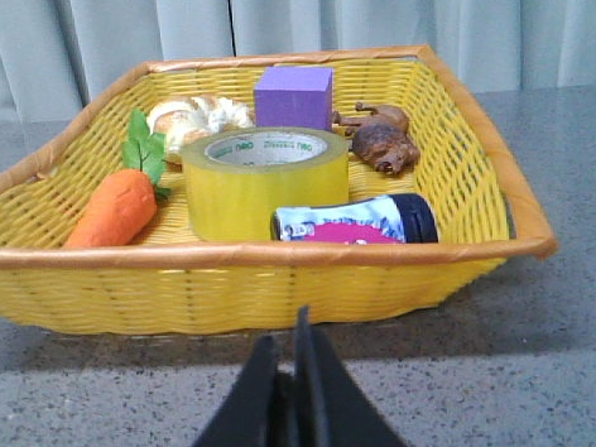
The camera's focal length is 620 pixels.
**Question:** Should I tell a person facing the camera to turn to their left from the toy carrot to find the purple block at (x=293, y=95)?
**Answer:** yes

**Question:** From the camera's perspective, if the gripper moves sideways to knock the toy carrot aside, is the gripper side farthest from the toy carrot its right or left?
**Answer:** right

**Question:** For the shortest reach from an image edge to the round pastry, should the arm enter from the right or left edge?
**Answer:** left

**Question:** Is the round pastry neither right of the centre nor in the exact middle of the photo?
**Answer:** yes

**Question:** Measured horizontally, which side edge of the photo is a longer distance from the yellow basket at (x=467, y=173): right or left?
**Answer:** left

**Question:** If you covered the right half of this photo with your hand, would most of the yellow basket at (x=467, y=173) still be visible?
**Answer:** no

